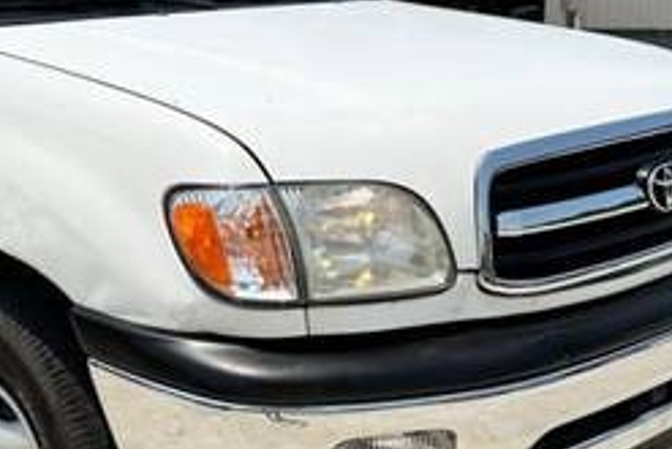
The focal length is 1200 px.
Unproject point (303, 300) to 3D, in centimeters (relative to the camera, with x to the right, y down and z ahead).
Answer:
(-6, 13, 209)

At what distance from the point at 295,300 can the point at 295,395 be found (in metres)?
0.16

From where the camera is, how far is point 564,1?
2044 centimetres

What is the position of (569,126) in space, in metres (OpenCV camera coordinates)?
(0.45, -0.19, 2.44)

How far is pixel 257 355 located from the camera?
2071 millimetres

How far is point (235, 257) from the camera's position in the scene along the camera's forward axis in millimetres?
2081

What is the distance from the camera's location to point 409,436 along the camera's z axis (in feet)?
7.01

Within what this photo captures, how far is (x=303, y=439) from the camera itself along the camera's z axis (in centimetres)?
206

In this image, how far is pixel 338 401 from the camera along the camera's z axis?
2058mm

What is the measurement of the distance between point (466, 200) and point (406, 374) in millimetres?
341

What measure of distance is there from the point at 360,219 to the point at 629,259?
0.65 meters

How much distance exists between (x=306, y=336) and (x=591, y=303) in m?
0.64

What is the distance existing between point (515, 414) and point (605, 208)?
0.50 metres

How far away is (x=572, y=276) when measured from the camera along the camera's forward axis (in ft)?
7.79

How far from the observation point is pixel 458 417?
7.04ft

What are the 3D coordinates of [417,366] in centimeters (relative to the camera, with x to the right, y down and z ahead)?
(14, 24, 212)

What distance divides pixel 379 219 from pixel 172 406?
0.49 meters

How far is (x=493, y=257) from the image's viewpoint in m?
2.25
